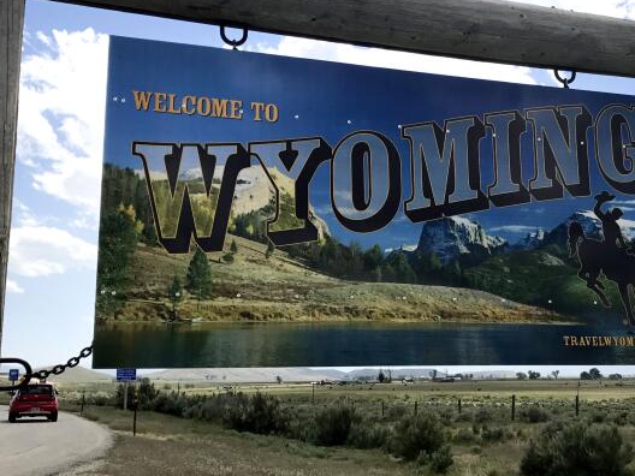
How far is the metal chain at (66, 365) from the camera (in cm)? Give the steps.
Endpoints: (32, 378), (93, 349)
Real size ≈ 29.8 cm
Size in pixels = √((93 - 32)² + (378 - 349)²) = 68 px
Focal length ≈ 720 px
Distance = focal length × real size / size in pixels = 720 × 29.8 / 68 = 315.5 cm
